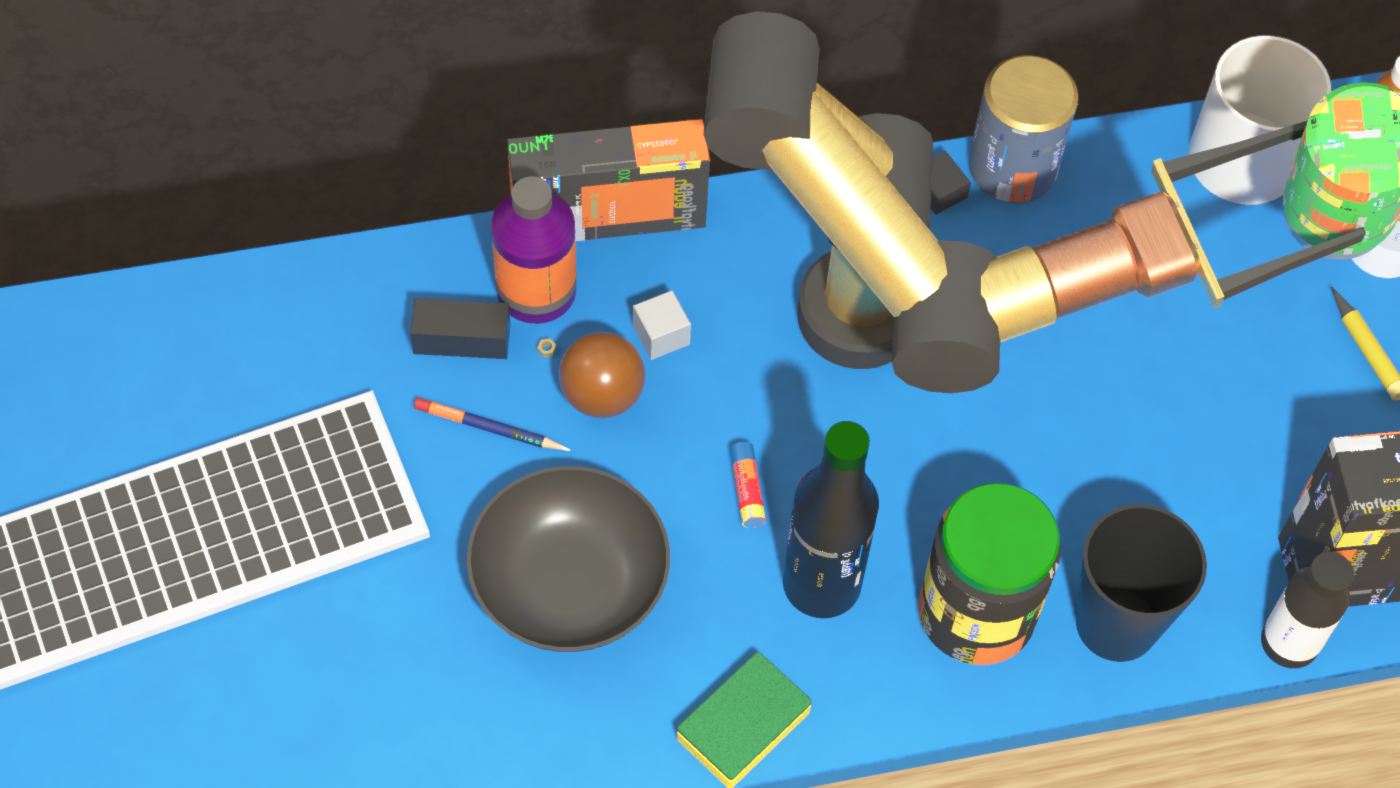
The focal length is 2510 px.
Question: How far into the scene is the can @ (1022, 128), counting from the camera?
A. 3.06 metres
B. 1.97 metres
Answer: B.

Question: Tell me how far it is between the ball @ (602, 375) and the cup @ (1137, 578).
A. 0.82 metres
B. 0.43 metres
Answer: B.

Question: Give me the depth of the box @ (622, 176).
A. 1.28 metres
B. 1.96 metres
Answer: B.

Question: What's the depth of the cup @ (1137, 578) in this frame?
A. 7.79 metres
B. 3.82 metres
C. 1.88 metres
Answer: C.

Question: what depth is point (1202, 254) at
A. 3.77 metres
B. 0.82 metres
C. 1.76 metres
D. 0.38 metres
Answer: C.

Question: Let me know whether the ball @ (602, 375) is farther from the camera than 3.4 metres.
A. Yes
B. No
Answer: B.

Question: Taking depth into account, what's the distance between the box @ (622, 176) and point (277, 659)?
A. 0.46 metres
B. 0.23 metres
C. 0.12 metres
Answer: A.

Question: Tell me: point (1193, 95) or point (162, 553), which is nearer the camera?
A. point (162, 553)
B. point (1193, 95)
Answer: A.

